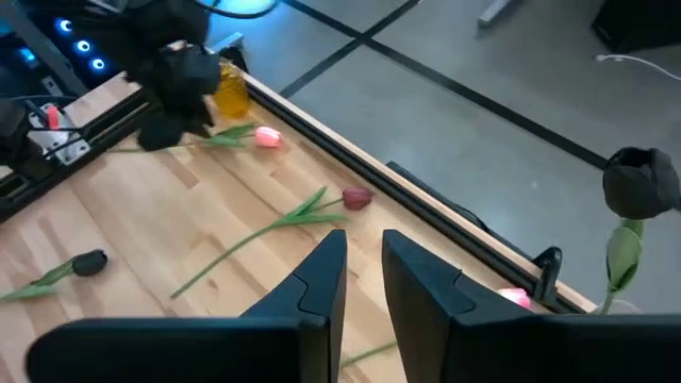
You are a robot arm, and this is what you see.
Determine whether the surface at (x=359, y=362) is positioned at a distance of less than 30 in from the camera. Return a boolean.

true

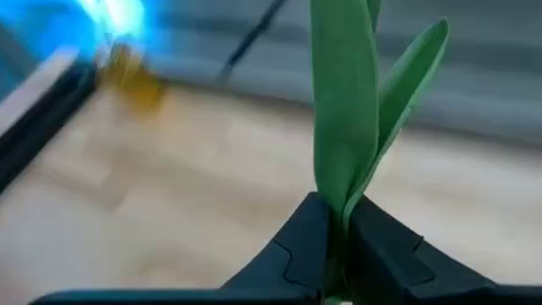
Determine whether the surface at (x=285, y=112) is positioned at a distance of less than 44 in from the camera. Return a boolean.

true

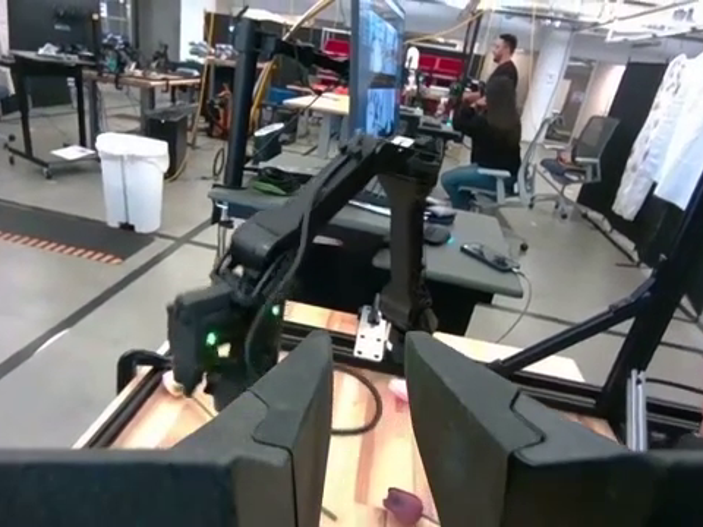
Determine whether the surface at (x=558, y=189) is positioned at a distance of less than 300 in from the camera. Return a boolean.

true

